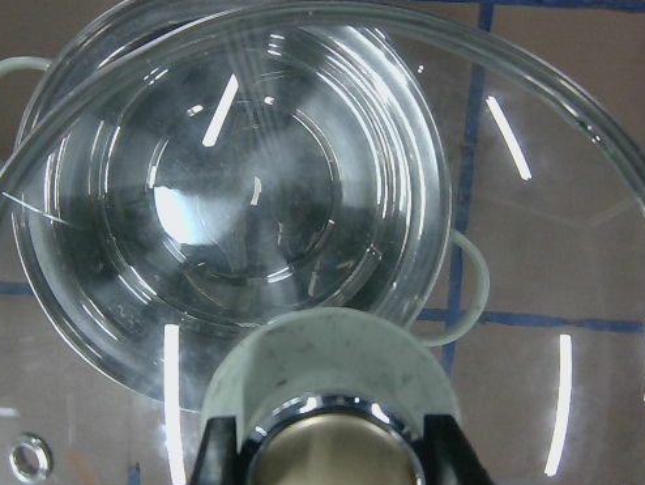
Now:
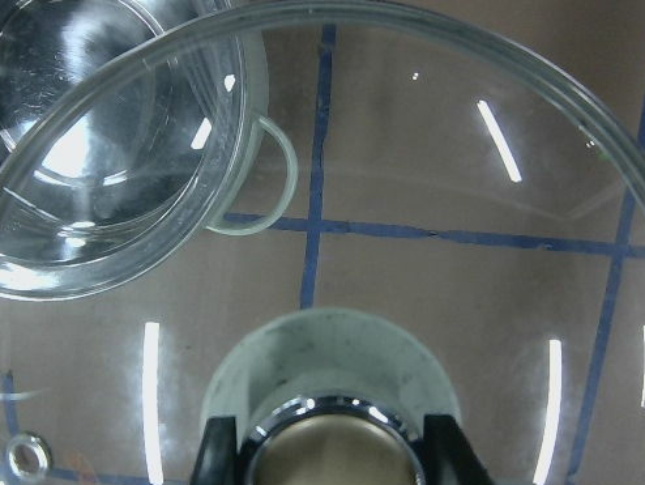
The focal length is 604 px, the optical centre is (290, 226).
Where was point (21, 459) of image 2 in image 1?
moved
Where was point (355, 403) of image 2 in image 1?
moved
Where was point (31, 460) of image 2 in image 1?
moved
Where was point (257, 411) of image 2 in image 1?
moved
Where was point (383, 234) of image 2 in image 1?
[521, 324]
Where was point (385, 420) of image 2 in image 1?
moved
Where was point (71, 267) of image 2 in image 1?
hidden
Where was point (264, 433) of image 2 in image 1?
moved
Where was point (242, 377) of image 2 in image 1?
moved
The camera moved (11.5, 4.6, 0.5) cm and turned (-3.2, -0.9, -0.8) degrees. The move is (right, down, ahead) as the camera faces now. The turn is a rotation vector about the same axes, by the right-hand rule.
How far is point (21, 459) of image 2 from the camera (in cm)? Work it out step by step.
In image 1: it moved, so can't triangulate
Estimated depth ≈ 20.4 cm
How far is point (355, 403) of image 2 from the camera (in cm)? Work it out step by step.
In image 1: it moved, so can't triangulate
Estimated depth ≈ 13.4 cm
